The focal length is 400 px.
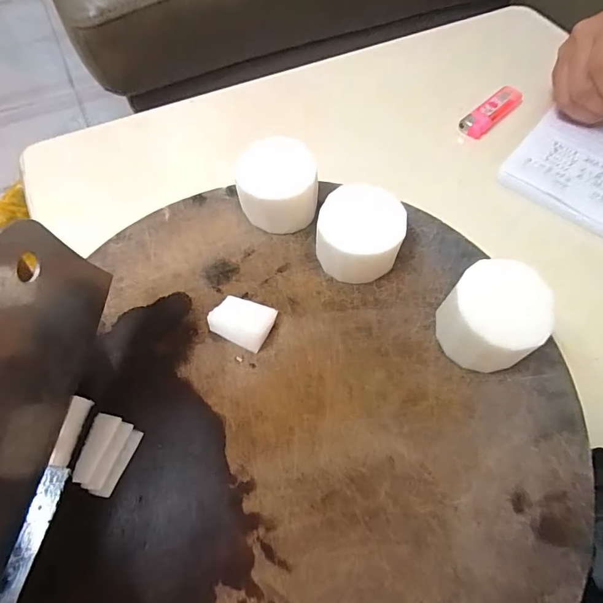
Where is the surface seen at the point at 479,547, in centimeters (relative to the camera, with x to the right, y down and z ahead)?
(8.1, 11.2, 18.4)

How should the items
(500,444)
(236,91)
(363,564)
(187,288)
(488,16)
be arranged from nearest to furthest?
1. (363,564)
2. (500,444)
3. (187,288)
4. (236,91)
5. (488,16)

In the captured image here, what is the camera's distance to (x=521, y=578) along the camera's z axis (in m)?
0.178

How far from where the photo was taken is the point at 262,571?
7.09 inches

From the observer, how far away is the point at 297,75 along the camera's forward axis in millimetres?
434

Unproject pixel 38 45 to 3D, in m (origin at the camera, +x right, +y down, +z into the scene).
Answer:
(-0.848, -0.826, 1.306)

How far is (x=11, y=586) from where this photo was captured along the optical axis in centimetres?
17.6

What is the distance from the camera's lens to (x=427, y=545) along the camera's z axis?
0.185 metres

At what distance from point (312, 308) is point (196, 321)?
69 millimetres

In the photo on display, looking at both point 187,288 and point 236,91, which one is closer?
point 187,288

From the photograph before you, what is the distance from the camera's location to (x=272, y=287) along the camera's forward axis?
9.88 inches

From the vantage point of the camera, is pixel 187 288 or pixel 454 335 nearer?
pixel 454 335

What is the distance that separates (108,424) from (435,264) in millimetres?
209

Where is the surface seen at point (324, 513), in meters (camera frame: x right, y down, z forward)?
(0.011, 0.101, 0.193)

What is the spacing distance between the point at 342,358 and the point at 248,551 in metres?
0.105

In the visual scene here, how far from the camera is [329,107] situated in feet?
1.576

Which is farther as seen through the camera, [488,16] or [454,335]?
[488,16]

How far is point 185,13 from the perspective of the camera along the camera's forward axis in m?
0.645

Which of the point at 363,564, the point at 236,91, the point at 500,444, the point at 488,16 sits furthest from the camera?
the point at 488,16

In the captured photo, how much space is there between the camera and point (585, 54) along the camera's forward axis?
1.088 ft

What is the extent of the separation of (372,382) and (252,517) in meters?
0.090

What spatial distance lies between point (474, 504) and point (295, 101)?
42.6 cm

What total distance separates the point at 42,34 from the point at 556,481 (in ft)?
5.946
